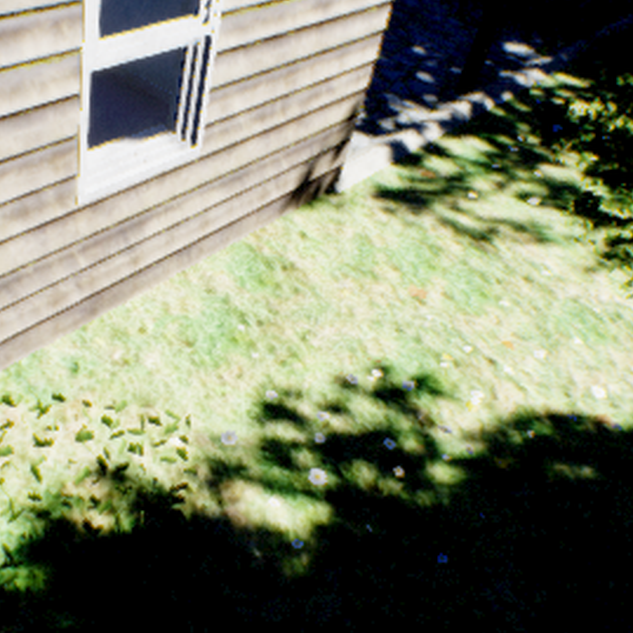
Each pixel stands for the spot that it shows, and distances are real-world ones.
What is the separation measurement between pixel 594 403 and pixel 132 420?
3.17 m

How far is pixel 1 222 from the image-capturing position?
3.72 meters

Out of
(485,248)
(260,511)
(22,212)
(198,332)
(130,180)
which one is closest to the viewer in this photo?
(22,212)

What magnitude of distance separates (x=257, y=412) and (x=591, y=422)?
7.49ft

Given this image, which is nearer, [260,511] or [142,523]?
[142,523]

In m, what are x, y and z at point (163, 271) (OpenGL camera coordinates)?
(-1.11, 0.31, -5.28)

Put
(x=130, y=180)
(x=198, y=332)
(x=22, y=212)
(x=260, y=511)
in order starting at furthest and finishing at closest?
1. (x=198, y=332)
2. (x=130, y=180)
3. (x=260, y=511)
4. (x=22, y=212)

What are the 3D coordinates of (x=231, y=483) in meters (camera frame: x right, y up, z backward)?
(-0.49, -0.94, -4.16)

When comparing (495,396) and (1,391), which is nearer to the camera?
(1,391)

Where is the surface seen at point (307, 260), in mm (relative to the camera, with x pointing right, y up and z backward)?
(-100, 438, -5975)

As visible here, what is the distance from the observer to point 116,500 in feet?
12.7

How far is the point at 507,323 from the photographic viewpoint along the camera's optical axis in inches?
234

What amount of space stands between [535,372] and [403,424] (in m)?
1.25

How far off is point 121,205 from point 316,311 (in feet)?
5.54

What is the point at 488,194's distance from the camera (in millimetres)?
7500

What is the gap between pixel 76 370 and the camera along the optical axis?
14.7 ft

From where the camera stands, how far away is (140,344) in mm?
4804

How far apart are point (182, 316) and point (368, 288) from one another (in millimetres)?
1528

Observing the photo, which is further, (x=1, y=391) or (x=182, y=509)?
(x=1, y=391)

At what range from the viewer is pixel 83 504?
380cm

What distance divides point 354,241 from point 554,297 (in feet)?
5.42

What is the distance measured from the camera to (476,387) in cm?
530

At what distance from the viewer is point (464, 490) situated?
4558 mm
